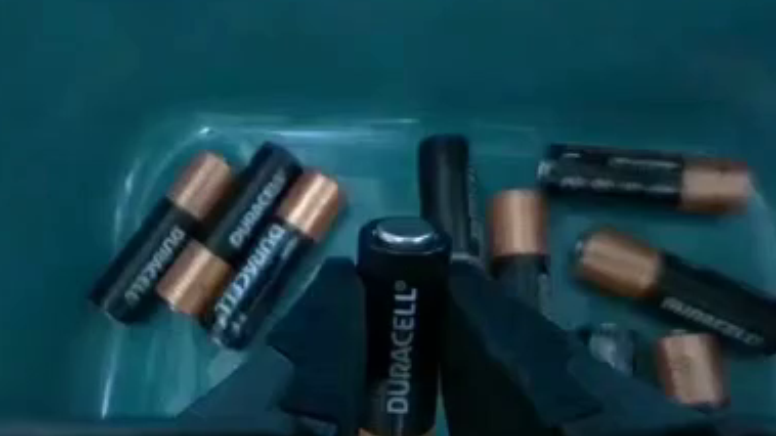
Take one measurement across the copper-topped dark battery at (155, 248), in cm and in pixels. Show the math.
Actual size: about 4.8 cm
Opposite edges: (109, 314), (221, 158)
Size in the image = sqrt((221 - 109)^2 + (314 - 158)^2) = 192 px
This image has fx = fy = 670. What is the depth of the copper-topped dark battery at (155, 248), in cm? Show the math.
Distance = focal length * actual size / size in the image = 670 * 4.8 / 192 = 16.8 cm
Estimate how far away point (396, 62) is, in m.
0.162
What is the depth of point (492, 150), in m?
0.178
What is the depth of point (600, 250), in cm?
15.8
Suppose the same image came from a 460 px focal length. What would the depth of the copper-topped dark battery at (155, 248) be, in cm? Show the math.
Distance = focal length * actual size / size in the image = 460 * 4.8 / 192 = 11.5 cm
